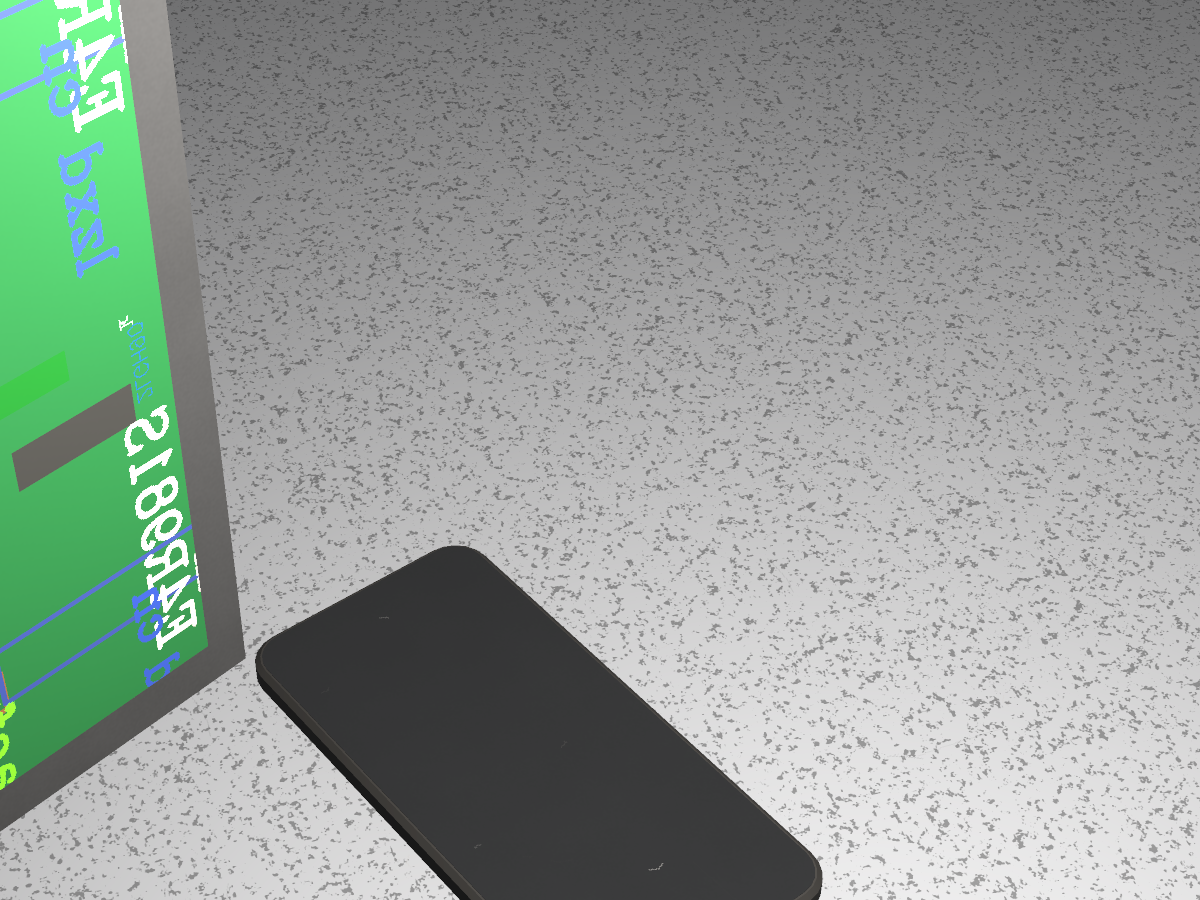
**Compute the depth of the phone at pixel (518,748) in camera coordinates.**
57.4 cm

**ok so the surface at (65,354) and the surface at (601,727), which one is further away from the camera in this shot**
the surface at (601,727)

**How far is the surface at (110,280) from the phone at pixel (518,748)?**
23.9 cm

